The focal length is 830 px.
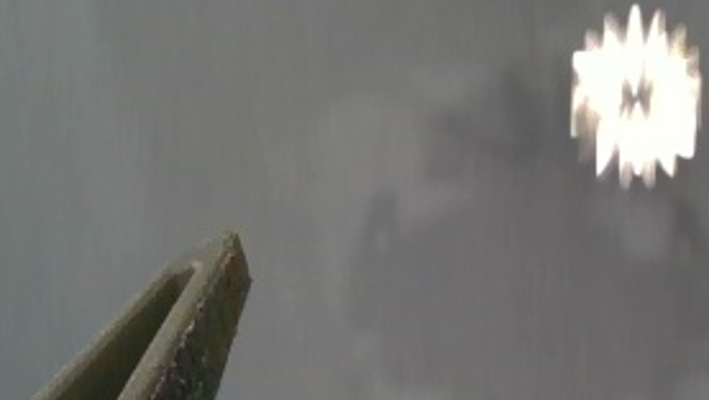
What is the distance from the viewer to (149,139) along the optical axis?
1.048 ft

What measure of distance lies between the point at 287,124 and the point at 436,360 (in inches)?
4.03

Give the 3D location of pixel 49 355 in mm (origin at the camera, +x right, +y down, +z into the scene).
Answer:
(-114, 60, 334)

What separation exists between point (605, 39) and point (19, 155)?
215 mm

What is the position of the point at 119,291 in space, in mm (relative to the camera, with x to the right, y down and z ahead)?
(-86, 35, 328)

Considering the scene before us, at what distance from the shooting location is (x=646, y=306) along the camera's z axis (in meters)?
0.296

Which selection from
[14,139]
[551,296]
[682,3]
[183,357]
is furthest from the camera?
[14,139]

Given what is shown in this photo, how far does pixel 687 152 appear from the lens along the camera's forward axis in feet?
0.941

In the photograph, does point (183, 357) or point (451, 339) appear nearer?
point (183, 357)

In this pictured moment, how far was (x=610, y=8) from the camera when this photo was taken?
0.286m

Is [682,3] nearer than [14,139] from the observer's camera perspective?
Yes

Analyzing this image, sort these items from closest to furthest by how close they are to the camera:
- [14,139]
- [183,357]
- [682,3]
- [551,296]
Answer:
1. [183,357]
2. [682,3]
3. [551,296]
4. [14,139]

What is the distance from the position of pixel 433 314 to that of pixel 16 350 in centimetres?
16.0

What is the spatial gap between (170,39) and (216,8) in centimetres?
2.0

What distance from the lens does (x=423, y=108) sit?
302 millimetres

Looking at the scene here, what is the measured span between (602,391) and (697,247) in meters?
0.065

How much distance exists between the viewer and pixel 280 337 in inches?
12.60

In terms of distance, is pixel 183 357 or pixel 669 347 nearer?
pixel 183 357

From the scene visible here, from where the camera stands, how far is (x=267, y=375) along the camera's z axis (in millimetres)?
322

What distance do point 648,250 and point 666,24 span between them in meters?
0.080

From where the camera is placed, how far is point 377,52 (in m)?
0.302

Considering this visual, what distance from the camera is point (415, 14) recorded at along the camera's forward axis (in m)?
0.298

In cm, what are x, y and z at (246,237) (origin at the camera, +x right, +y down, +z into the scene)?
(-3.8, 1.4, 31.8)
